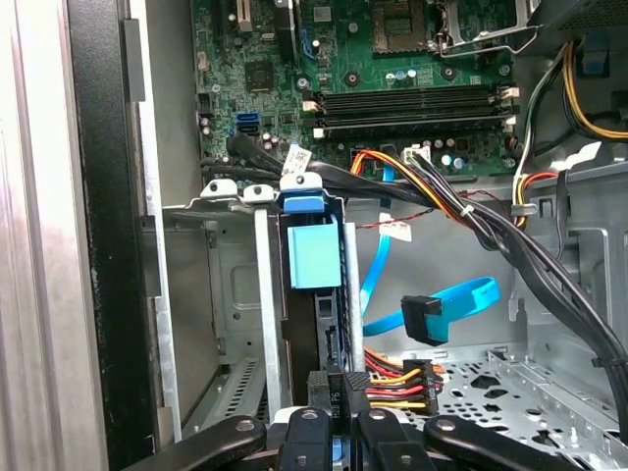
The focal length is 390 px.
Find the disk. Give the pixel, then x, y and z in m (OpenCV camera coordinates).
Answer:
(314,252), at (0.001, 0.005, 0.162)

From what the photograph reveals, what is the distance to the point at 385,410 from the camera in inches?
4.59

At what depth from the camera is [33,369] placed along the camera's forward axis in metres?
0.32

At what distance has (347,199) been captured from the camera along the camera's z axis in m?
0.25

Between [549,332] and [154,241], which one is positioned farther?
[549,332]

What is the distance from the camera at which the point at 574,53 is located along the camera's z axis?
0.31 meters

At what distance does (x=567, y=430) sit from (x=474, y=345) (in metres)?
0.12

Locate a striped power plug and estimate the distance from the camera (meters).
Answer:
(402,377), 0.175 meters

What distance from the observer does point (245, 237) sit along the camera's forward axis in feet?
1.03

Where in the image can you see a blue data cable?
[432, 312]

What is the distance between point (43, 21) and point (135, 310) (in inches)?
12.17

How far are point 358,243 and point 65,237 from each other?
24.3 cm

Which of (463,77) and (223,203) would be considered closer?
(223,203)

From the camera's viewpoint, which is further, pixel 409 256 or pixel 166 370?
pixel 409 256

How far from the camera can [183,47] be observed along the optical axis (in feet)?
0.91

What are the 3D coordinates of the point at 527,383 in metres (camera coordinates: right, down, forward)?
(0.141, 0.093, 0.251)

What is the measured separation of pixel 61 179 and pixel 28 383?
0.17 metres

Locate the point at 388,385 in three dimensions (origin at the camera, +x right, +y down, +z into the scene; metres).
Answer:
(0.034, 0.064, 0.171)

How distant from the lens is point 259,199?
16.0 centimetres

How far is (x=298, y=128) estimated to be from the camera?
29.9 centimetres
